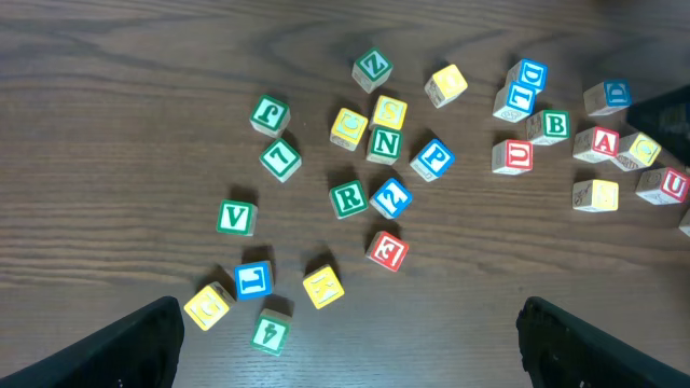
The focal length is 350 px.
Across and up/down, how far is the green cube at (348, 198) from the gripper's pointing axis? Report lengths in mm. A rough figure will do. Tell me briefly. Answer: You'd move 1 millimeter right and 83 millimeters down.
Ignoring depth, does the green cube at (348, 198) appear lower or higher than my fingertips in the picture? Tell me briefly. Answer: The green cube at (348, 198) is higher in the picture.
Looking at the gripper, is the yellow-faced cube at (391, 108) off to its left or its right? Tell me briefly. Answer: I'd say right.
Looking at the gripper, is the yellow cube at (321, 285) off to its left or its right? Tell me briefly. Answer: I'd say left.
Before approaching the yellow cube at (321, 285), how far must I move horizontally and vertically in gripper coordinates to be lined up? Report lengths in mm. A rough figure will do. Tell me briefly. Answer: Shift 24 millimeters left and 150 millimeters down.
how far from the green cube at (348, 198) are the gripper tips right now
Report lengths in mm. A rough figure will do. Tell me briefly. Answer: That's about 250 millimeters.
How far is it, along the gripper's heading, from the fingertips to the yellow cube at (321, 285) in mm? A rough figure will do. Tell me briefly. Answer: 188 millimeters in the pointing direction.
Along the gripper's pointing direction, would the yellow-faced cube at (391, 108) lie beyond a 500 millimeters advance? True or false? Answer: False.
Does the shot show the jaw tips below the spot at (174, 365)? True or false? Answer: False.
